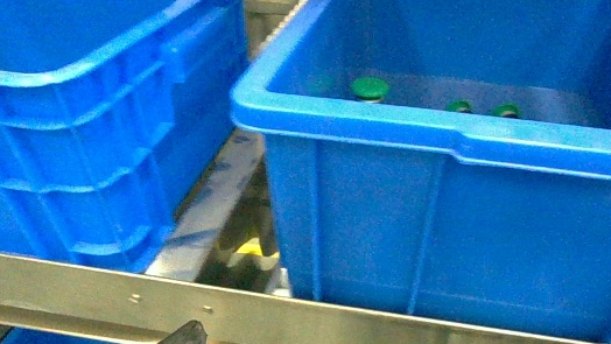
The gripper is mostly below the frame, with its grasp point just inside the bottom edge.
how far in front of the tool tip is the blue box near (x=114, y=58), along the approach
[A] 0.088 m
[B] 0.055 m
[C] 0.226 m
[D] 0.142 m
C
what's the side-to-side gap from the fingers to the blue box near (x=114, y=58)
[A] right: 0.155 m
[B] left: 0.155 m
B
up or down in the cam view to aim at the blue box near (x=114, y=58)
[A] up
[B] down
A
